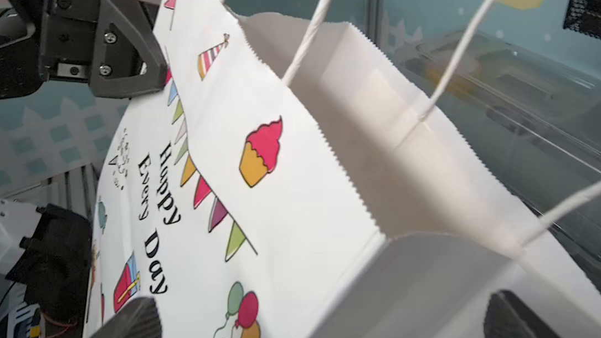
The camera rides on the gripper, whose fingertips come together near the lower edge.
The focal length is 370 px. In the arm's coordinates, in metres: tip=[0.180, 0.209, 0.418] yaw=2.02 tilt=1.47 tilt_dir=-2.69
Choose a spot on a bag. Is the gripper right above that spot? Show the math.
Bag: at (307, 215)
Going straight down, the gripper lands at: (321, 328)
Error right in the picture ~ -0.004 m
Error up in the picture ~ 0.020 m
Picture right, in the arm's axes = (cos(yaw), sin(yaw)) = (cos(2.02), sin(2.02)) = (-0.434, 0.901)
Picture up, in the arm's axes = (-sin(yaw), cos(yaw)) = (-0.901, -0.434)
Move = error right * picture right + error up * picture up = -0.004 * (-0.434, 0.901) + 0.020 * (-0.901, -0.434) = (-0.016, -0.012) m
Goal = tip + move = (0.180, 0.209) + (-0.016, -0.012) = (0.164, 0.197) m
Distance to move = sqrt((-0.016)**2 + (-0.012)**2) = 0.02000 m
Lined up (within 0.02 m)? 0.02000 >= 0.02, so no
